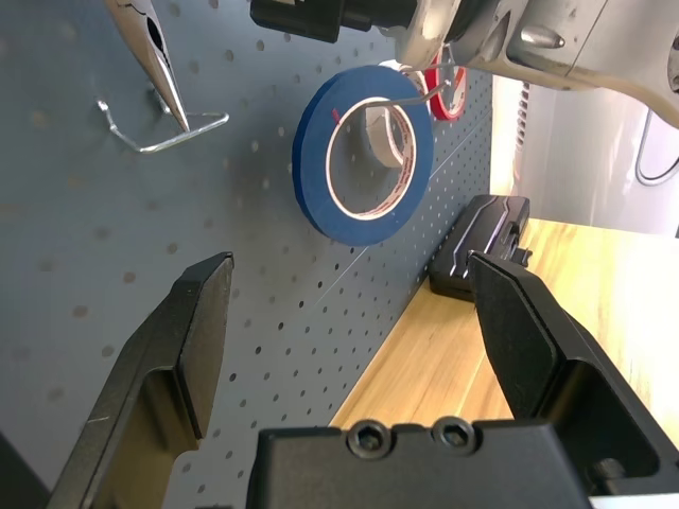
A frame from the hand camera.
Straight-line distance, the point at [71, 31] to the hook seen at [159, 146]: five centimetres.
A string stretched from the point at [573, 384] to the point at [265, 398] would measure twenty-four centimetres.
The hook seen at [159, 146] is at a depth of eighteen centimetres.
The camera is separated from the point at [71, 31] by fifteen centimetres.
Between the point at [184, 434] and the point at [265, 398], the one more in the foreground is the point at [184, 434].
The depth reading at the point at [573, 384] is eight centimetres.
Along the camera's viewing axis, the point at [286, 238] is twenty-seven centimetres out.
